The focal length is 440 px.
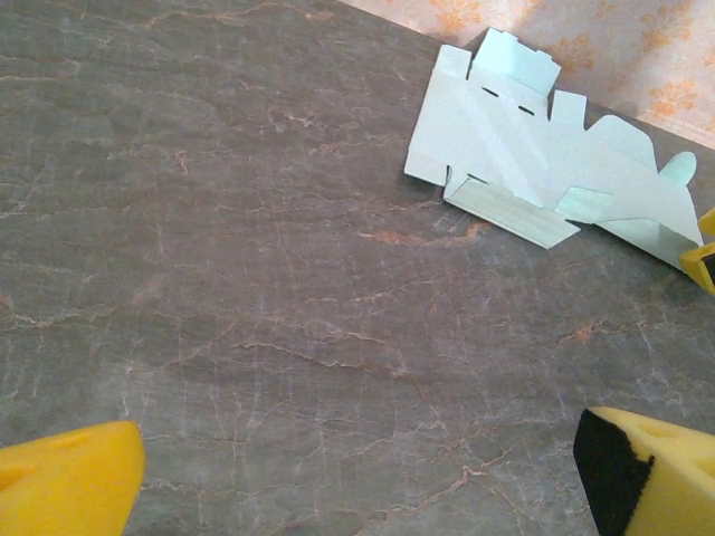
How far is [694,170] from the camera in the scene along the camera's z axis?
47.8cm

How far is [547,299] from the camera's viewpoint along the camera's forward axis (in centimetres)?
34.0

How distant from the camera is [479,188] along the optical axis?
331mm

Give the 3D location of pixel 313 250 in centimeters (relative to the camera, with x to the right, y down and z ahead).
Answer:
(-2.6, -1.2, 30.0)

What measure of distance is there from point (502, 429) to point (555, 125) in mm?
351

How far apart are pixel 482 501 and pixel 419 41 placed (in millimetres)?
457

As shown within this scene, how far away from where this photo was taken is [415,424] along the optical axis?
256 mm

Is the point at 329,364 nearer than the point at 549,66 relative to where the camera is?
Yes

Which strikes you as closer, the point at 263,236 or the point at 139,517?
the point at 139,517

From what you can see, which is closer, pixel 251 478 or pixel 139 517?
pixel 139 517

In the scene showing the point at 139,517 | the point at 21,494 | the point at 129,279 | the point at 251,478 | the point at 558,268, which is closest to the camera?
the point at 21,494

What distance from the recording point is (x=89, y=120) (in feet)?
0.995

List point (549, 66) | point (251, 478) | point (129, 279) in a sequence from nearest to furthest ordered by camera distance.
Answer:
point (251, 478) → point (129, 279) → point (549, 66)

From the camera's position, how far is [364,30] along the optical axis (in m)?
0.469

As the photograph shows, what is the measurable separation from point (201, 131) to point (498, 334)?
10.34 inches

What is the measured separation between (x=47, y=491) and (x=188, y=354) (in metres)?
0.179

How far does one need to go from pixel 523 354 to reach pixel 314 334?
0.487 feet

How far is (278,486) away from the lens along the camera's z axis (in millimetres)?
219

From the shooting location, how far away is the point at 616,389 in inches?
12.33

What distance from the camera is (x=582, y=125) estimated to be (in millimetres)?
482

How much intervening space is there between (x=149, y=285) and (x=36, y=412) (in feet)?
0.269

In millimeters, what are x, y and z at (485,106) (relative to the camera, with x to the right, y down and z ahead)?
(138, -168, 454)

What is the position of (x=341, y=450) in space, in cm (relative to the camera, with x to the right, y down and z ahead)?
(-0.6, 9.8, 23.6)
